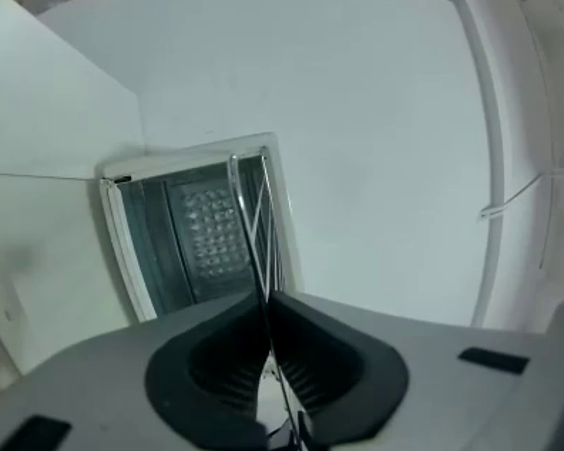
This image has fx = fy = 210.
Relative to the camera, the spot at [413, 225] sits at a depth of 69.5 centimetres.
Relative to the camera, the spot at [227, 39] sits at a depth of 40.0 centimetres.
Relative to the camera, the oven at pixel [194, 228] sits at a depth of 49.6 centimetres.
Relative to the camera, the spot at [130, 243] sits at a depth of 26.2 centimetres.
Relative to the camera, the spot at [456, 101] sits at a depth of 63.5 centimetres.
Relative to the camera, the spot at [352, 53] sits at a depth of 49.0 centimetres.
